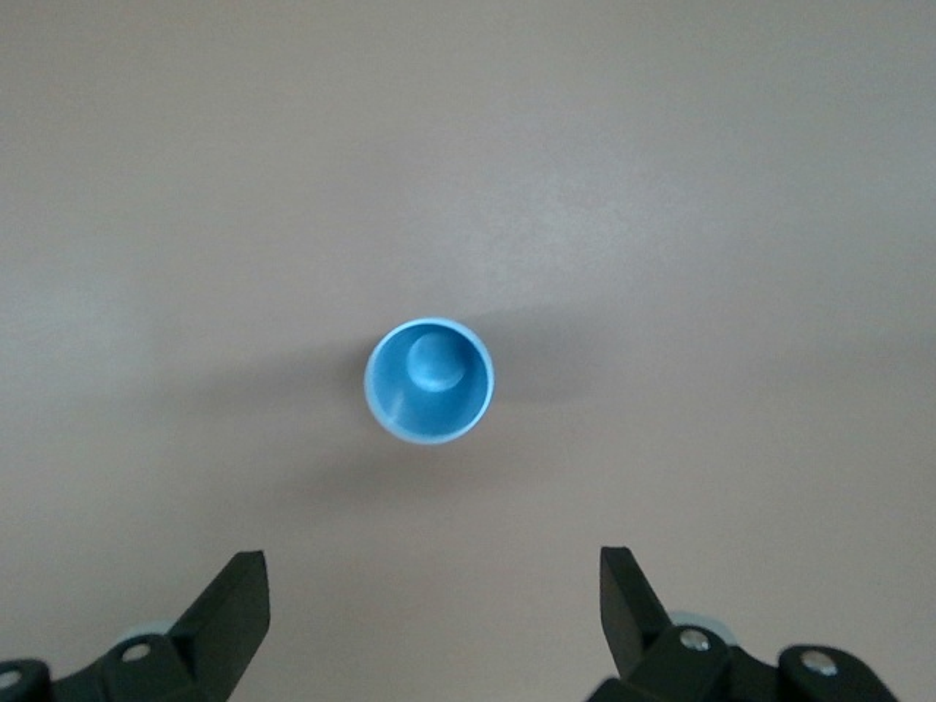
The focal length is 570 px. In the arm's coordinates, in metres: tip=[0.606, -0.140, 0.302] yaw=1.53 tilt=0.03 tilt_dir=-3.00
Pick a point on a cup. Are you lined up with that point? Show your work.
Cup: at (430, 369)
Spot straight below the gripper: (455, 408)
Error right in the image ≈ -0.021 m
Error up in the image ≈ 0.023 m
Image right, in the arm's axes = (cos(yaw), sin(yaw)) = (cos(1.53), sin(1.53)) = (0.041, 0.999)
Image up, in the arm's axes = (-sin(yaw), cos(yaw)) = (-0.999, 0.041)
Move = error right × image right + error up × image up = -0.021 × (0.041, 0.999) + 0.023 × (-0.999, 0.041) = (-0.024, -0.020) m
Goal = tip + move = (0.606, -0.140) + (-0.024, -0.020) = (0.582, -0.160) m
Distance to move = √((-0.024)² + (-0.020)²) = 0.031 m
Lined up (within 0.02 m)? 0.031 ≥ 0.02, so no
